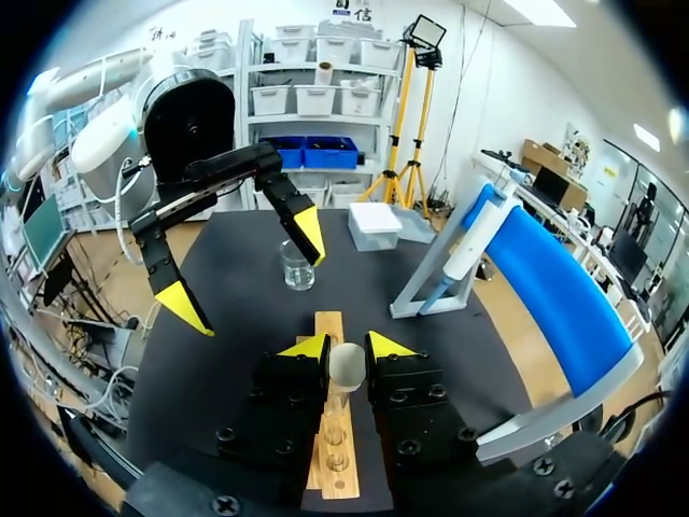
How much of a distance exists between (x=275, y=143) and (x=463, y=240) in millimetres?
2069

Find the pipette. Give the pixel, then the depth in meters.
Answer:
(475,243), 0.224 meters

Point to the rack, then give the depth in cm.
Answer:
(333,435), 17.3 cm

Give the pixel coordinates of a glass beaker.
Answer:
(298, 266)

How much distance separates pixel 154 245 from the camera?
4.29 inches

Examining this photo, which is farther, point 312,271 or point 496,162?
point 496,162

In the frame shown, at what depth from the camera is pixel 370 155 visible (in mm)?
2147

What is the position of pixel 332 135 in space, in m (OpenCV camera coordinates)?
(-0.168, -1.155, 2.034)

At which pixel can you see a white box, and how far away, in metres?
(376, 218), 0.546 metres

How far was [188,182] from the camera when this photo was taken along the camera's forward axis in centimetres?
13.0

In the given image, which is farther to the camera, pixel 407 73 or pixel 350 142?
pixel 350 142

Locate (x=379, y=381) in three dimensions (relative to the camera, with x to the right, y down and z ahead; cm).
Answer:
(1.1, 4.9, 7.5)

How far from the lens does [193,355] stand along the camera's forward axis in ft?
0.941

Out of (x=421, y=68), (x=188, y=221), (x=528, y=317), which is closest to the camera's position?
(x=528, y=317)

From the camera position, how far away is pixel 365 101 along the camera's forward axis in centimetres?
140.6

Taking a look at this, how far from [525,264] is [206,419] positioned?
0.451 meters

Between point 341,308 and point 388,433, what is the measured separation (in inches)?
14.11

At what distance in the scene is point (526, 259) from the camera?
0.178m

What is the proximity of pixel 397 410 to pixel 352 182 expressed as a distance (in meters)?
2.240

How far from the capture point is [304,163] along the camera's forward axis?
165.2 centimetres

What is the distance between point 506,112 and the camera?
6.263ft
